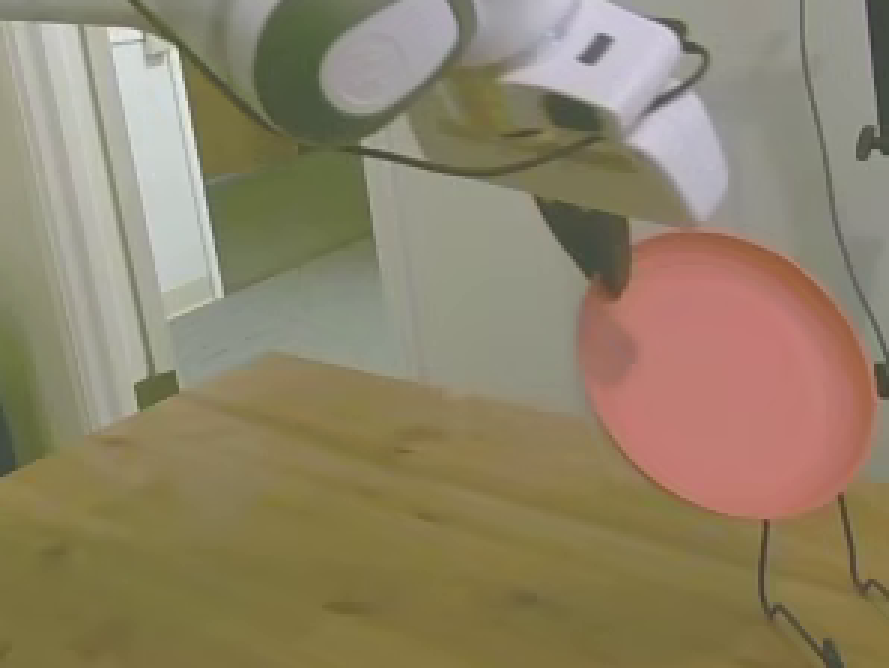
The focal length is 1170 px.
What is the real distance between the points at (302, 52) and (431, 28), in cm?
6.0
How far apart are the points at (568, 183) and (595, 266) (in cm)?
9.0
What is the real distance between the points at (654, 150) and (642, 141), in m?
0.007
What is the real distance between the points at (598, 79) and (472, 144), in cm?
13.2
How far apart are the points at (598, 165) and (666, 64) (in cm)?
7.4
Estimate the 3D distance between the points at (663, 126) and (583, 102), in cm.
4.5
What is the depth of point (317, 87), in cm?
51.4
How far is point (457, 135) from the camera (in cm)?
69.1
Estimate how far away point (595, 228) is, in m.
0.692
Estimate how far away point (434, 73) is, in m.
0.536
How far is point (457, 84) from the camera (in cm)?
59.9
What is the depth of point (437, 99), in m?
0.674
